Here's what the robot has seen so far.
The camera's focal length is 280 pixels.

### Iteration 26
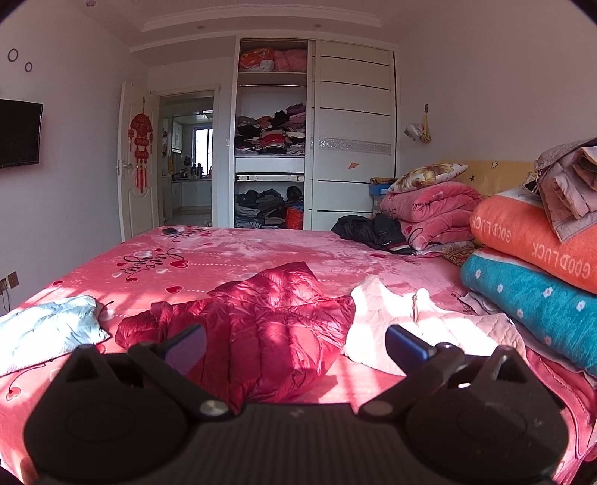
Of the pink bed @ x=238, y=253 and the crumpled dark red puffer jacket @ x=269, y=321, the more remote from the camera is the pink bed.

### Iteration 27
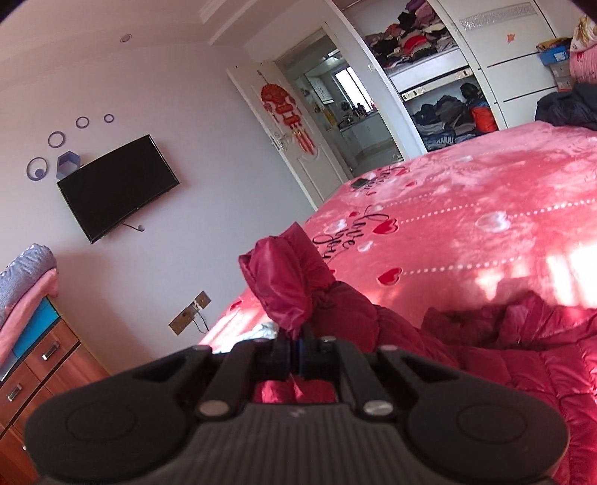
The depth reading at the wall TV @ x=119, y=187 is 1.39 m.
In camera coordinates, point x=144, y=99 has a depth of 1.64 m.
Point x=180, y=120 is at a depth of 1.87 m.
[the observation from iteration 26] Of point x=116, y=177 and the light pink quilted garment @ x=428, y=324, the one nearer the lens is the light pink quilted garment @ x=428, y=324.
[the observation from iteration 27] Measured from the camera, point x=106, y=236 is 1.38 m away.
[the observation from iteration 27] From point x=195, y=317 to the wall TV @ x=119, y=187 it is 0.97 m.
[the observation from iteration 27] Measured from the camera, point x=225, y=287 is 1.96 m away.
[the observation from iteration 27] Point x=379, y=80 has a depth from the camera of 2.01 m.
